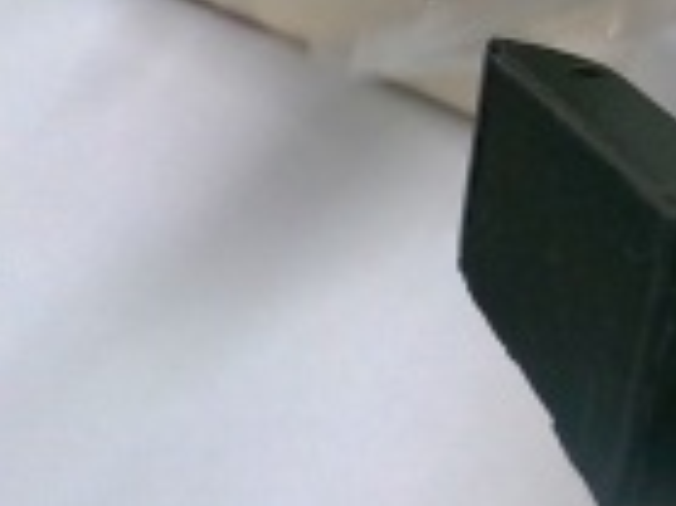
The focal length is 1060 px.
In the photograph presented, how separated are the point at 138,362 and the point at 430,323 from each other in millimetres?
96

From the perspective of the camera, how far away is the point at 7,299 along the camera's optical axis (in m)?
0.322

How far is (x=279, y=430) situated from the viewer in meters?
0.310

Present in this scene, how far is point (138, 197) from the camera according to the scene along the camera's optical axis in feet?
1.199

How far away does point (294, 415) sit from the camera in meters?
0.314

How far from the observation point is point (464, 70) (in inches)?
16.20

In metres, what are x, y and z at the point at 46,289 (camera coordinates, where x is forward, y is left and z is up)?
(0.328, 0.093, -0.012)

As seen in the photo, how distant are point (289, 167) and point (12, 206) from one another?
103mm

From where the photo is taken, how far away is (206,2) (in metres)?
0.456

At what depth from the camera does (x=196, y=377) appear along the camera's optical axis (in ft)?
1.041

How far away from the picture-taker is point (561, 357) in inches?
3.75

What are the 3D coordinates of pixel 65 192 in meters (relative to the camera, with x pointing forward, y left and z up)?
(0.360, 0.096, 0.021)

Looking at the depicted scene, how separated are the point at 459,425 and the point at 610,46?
0.158 m

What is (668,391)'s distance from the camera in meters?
0.084

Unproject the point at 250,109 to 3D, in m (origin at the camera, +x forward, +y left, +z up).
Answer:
(0.410, 0.035, 0.056)
